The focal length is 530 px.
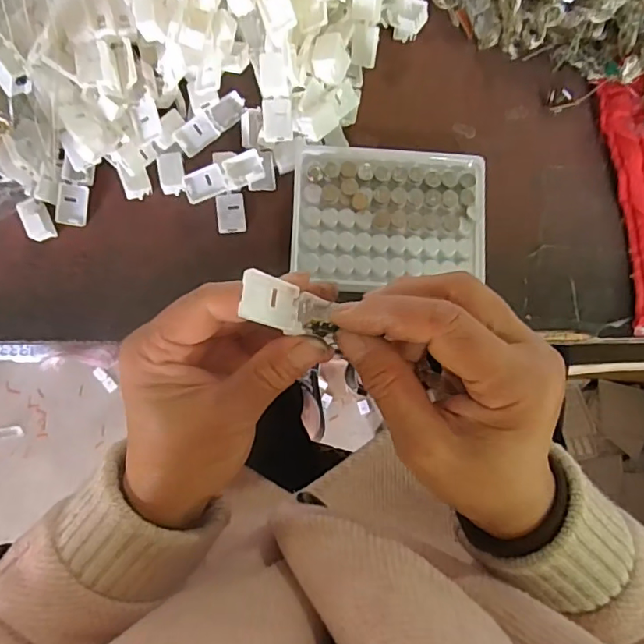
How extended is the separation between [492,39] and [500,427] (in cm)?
32.3

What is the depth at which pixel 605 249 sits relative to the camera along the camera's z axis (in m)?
0.393

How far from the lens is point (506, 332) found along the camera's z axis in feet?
0.697

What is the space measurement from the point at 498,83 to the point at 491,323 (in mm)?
273

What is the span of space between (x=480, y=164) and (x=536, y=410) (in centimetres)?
21.7

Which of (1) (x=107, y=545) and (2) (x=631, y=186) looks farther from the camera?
(2) (x=631, y=186)

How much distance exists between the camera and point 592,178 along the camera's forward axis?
1.301 ft

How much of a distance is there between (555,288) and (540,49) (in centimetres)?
17.8

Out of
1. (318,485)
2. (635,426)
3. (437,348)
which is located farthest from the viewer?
(635,426)

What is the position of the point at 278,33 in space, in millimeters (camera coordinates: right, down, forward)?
(-27, -183, 335)

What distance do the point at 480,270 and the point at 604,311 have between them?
0.344 feet

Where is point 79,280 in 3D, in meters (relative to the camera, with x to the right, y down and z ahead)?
(-0.166, -0.029, 0.363)

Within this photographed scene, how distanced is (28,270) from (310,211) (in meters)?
0.198

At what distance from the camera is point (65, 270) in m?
0.363

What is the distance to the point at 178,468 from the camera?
23.7 centimetres

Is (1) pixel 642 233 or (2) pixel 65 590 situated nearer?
(2) pixel 65 590

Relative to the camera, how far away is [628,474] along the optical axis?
3.339 ft

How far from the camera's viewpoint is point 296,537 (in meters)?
0.268

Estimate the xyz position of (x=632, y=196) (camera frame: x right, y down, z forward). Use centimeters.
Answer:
(23.0, -9.3, 39.0)

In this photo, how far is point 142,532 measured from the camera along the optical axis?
0.245m

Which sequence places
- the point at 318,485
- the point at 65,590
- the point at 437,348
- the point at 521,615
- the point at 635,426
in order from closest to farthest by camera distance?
the point at 437,348 < the point at 521,615 < the point at 65,590 < the point at 318,485 < the point at 635,426

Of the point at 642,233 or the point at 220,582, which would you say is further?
the point at 642,233

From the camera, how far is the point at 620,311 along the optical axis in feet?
1.260
